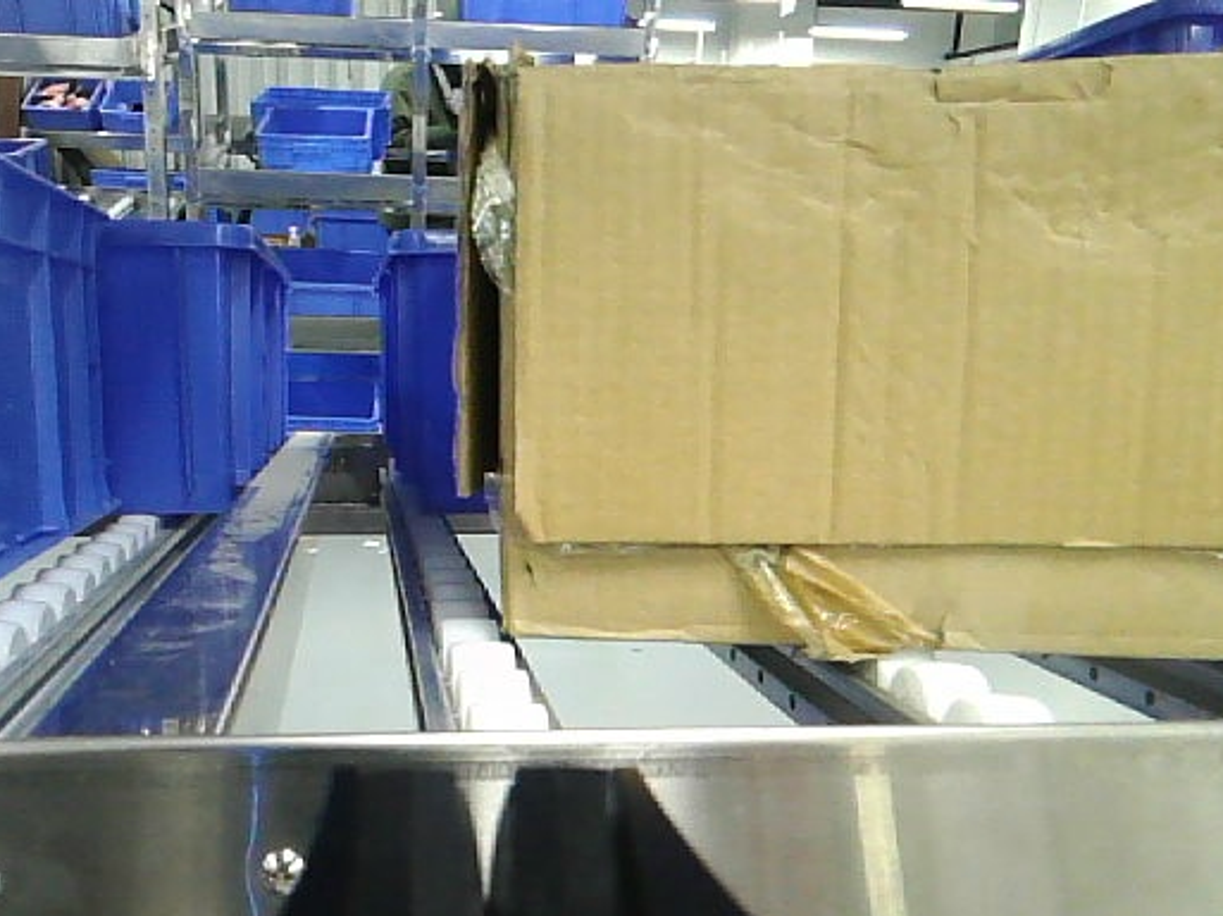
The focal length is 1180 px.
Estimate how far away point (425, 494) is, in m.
0.747
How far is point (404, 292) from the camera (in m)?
0.728
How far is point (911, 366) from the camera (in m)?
0.392
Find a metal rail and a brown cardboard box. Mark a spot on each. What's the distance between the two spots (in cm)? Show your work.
Metal rail: pixel (8, 883), depth ≈ 21.9 cm
Brown cardboard box: pixel (868, 332), depth ≈ 39.1 cm
Difference across the image ≈ 24.8 cm
Depth difference = 39.1 − 21.9 = 17.2 cm
Total distance = √(difference across the image² + depth difference²) = √(24.8² + 17.2²) = 30.2 cm
